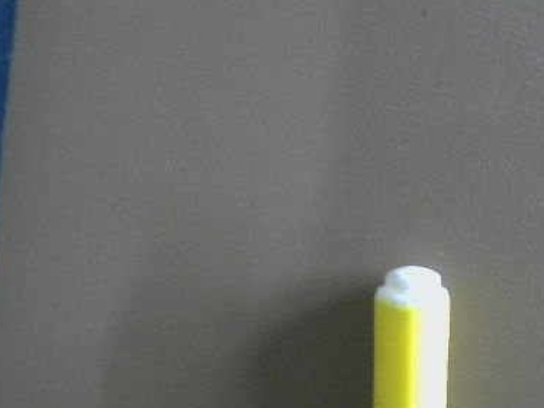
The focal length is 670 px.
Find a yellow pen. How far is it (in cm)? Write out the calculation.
Pixel: (412, 299)
Endpoints: (374, 404), (445, 405)
Apparent span = sqrt((445 - 374)^2 + (405 - 404)^2) = 71 px
True span ≈ 1.6 cm
Distance from the camera = focal length * true span / apparent span = 670 * 1.6 / 71 = 15.1 cm
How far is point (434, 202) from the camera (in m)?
0.152
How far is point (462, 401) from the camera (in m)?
0.154
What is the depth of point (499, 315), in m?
0.153
